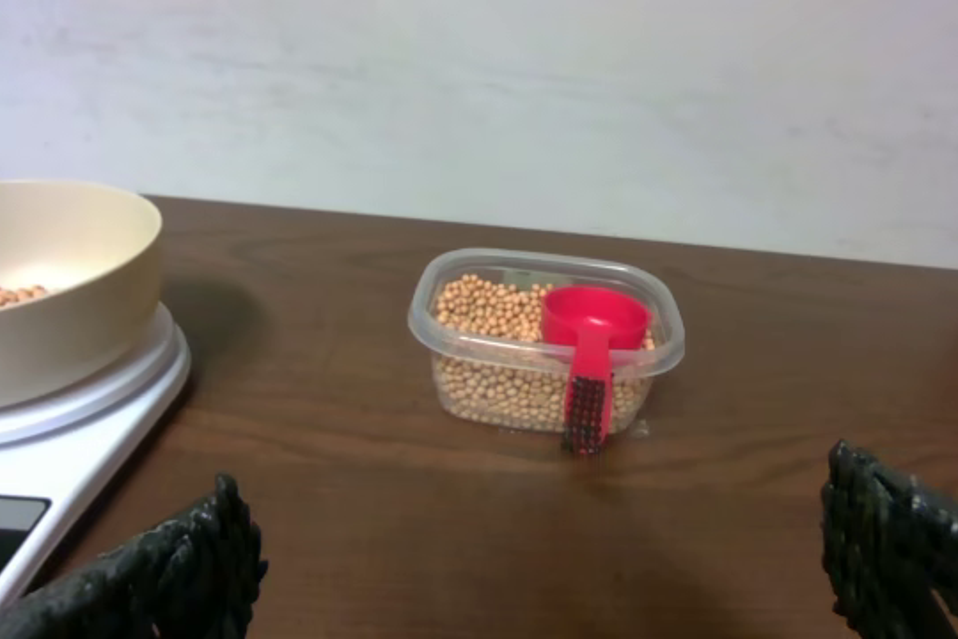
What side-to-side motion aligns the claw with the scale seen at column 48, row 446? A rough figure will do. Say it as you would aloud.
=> Left: twenty-three centimetres
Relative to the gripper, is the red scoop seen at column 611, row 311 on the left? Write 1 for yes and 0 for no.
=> 0
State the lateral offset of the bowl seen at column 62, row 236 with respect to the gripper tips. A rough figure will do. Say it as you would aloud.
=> Left: twenty-nine centimetres
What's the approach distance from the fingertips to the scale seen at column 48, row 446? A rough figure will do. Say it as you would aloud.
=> Fifteen centimetres
